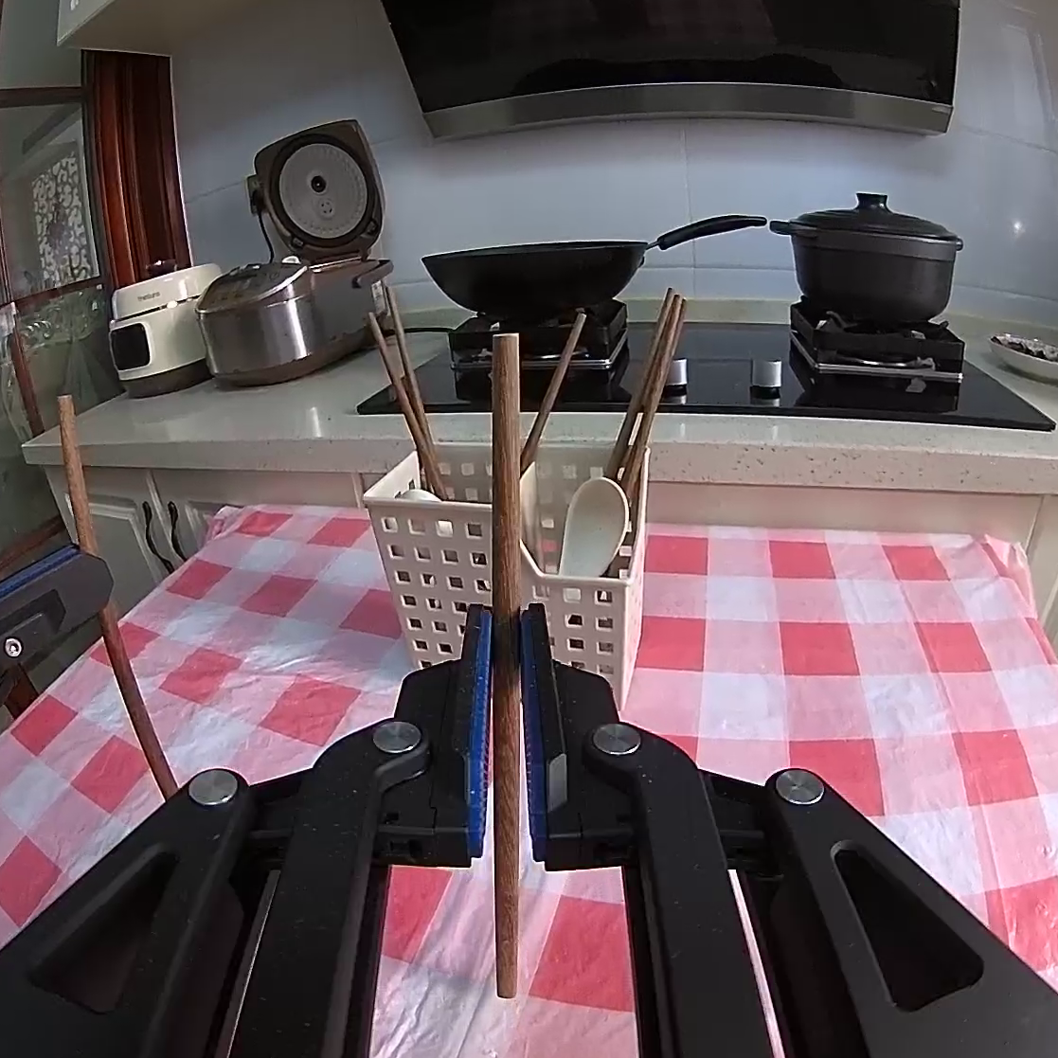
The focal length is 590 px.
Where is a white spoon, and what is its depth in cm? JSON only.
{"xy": [597, 516], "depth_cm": 32.4}
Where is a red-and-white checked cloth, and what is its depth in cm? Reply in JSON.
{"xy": [891, 666], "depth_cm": 32.9}
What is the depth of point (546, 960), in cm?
20.0
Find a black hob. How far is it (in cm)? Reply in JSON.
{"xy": [718, 353], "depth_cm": 73.4}
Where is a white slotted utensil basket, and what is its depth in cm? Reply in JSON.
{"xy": [434, 546], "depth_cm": 32.2}
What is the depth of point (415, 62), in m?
0.78
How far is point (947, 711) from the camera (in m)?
0.28
